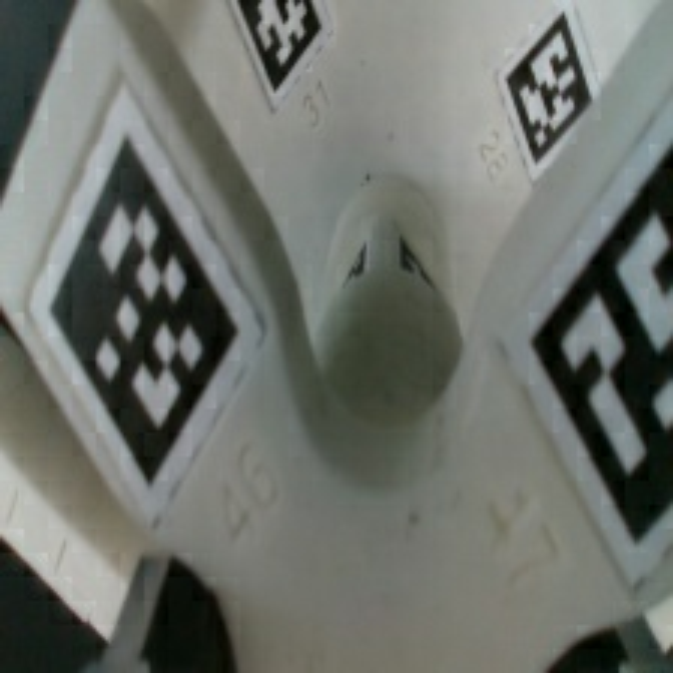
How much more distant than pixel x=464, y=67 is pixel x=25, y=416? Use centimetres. roughly 2.6 cm
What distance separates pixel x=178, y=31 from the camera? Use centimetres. roughly 16.4 cm
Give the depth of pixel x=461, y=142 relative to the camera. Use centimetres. roughly 16.6 cm
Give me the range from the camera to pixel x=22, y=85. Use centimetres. roughly 17.5 cm
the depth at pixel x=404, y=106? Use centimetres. roughly 16.5 cm
